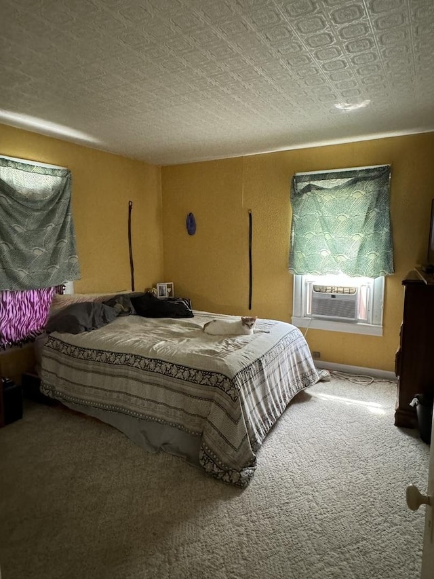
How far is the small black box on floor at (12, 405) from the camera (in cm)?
274.6
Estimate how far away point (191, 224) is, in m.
4.484
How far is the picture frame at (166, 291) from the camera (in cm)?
468.0
